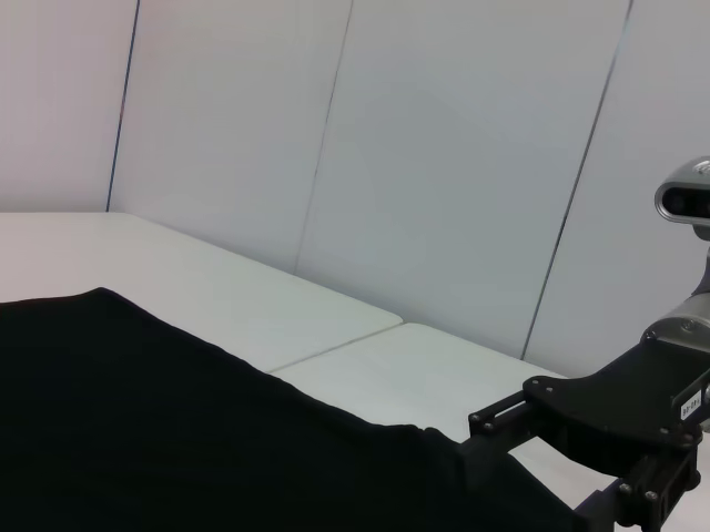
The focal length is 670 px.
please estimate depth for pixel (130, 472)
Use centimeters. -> ~45.1 centimeters
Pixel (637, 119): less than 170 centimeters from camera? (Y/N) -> Y
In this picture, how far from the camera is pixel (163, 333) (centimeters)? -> ~69.5 centimeters
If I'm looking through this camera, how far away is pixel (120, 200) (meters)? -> ~1.218 meters
